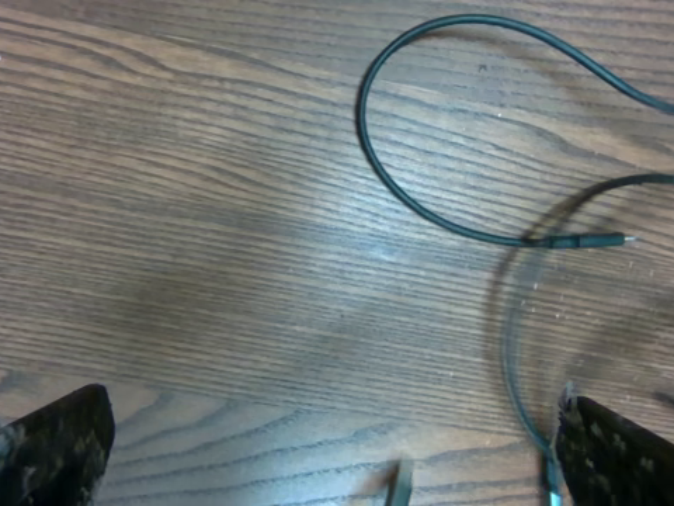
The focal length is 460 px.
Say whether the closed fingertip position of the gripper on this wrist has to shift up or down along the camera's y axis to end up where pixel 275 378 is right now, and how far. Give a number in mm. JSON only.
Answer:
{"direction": "down", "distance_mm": 27}

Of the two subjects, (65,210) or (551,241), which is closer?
(65,210)

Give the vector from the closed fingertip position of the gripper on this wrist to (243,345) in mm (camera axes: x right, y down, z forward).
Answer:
(-45, 10, 124)

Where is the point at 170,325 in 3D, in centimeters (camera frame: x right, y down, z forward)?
(-7.9, 3.4, 21.6)

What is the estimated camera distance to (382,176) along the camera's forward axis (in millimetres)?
220

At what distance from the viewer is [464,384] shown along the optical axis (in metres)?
0.23

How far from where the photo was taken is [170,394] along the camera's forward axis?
21.8 centimetres

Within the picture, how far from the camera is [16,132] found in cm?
20.6

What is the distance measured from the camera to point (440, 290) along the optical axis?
226 millimetres

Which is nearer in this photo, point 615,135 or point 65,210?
point 65,210

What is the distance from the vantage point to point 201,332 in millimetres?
218

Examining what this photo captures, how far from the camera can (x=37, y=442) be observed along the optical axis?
0.237 ft

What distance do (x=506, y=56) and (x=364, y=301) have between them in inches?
5.48

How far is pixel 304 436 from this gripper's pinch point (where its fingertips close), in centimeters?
14.2

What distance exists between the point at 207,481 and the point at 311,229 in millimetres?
132

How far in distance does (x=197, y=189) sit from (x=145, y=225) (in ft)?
0.10

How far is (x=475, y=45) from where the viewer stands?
0.727 ft

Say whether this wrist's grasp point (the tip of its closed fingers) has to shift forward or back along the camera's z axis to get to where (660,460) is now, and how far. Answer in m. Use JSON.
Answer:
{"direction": "back", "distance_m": 0.028}

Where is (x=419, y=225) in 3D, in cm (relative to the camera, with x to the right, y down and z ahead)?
(4.0, -1.3, 22.4)

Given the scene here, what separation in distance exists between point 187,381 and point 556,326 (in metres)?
0.19

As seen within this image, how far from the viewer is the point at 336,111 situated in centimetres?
21.8

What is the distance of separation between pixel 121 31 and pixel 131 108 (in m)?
0.04

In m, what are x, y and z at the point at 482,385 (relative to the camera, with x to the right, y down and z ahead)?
(0.074, 0.067, 0.231)

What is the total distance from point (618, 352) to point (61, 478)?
25.1 cm
